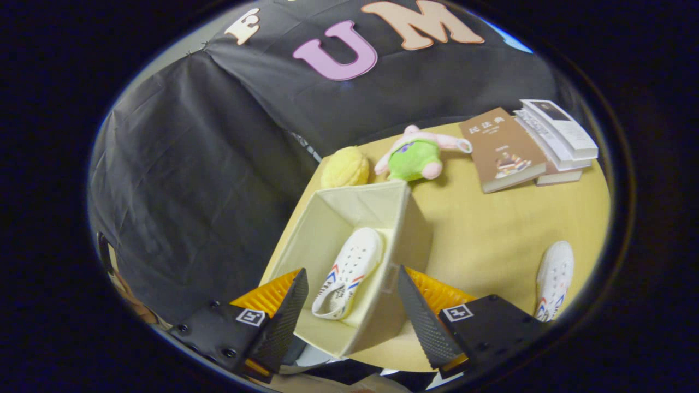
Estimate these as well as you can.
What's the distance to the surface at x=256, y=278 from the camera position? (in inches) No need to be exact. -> Around 25 inches.
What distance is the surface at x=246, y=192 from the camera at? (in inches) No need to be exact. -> Around 27 inches.
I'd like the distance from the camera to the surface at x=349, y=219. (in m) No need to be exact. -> Around 0.42 meters.
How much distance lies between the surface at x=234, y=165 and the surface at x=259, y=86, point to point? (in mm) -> Around 500 millimeters.
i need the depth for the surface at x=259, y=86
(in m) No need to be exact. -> Around 0.63 meters.
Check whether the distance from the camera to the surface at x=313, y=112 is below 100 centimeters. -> Yes.
